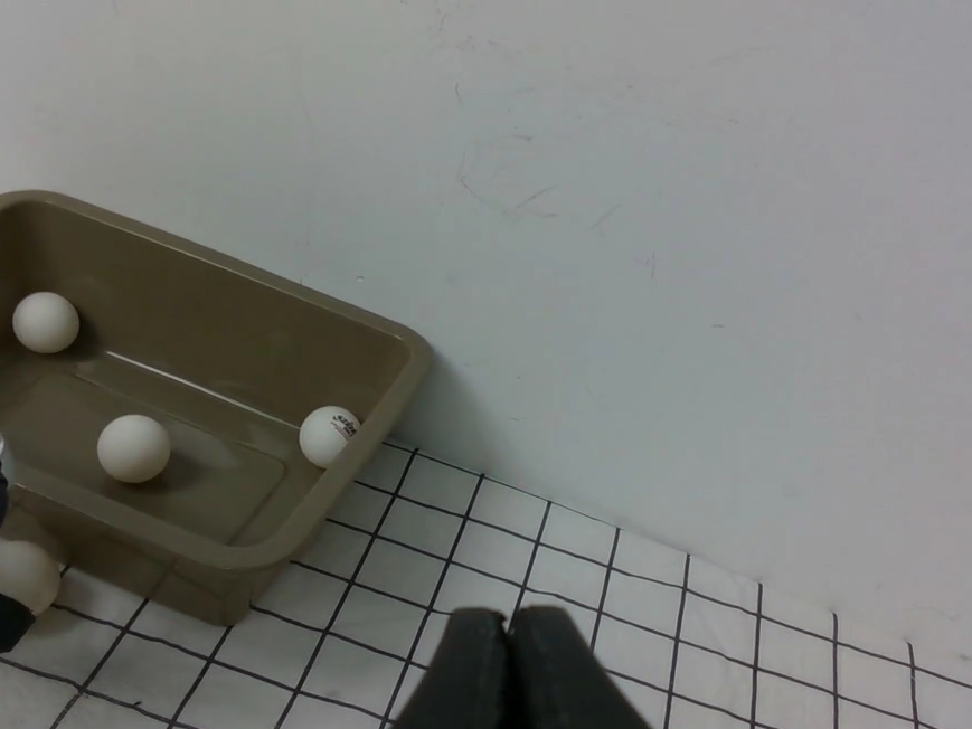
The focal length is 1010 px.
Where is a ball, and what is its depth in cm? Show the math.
Pixel: (133, 445)
Opposite edges: (134, 415), (134, 482)
Apparent size = 482 - 415 = 67 px
Physical size ≈ 4.0 cm
Distance from the camera = focal length · physical size / apparent size = 1010 · 4.0 / 67 = 60.3 cm
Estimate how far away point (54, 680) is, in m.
0.505
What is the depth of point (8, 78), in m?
0.619
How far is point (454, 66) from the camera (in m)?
0.517
